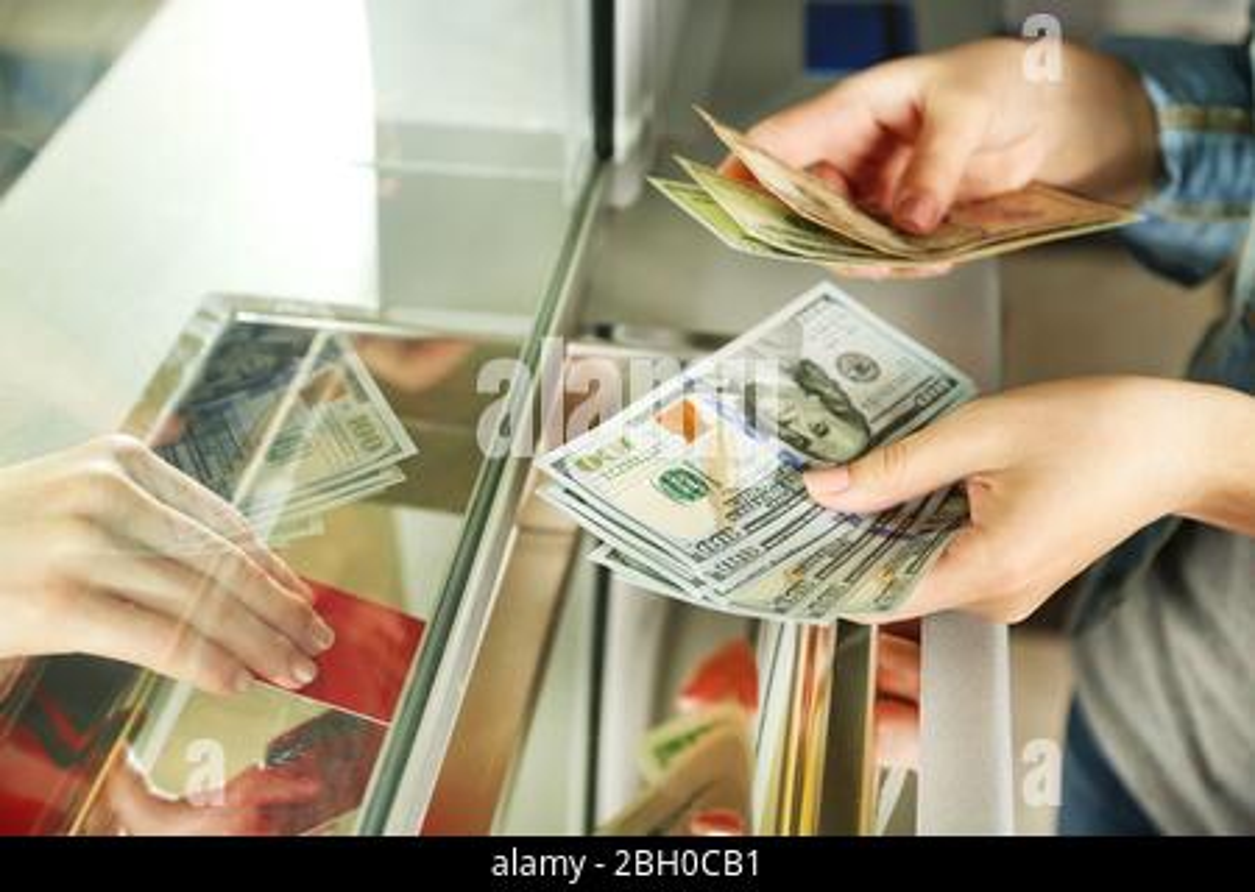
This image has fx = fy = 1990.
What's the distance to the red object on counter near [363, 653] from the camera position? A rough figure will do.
Its depth is about 24 inches.

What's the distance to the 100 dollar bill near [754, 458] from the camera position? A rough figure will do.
Its depth is about 27 inches.

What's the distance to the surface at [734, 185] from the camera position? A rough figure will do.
Its depth is about 30 inches.

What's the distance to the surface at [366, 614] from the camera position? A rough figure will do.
Its depth is about 25 inches.

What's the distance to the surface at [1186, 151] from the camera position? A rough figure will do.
Its depth is about 32 inches.

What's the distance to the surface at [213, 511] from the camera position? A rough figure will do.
Its depth is about 24 inches.

